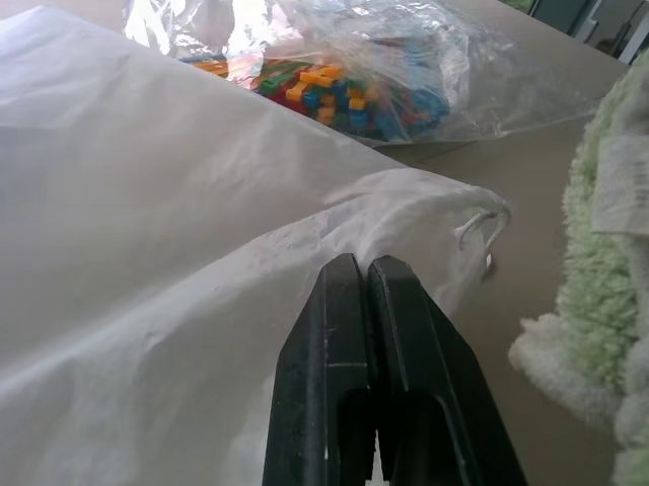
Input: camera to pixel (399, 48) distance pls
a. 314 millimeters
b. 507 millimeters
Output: a.
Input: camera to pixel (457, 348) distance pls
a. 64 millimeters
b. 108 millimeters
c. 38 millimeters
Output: a.
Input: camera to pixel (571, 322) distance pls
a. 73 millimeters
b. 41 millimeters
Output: a.
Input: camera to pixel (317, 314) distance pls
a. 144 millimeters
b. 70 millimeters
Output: b.
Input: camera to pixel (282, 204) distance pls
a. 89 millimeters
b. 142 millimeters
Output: b.
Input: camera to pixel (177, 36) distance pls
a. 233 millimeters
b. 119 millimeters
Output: a.
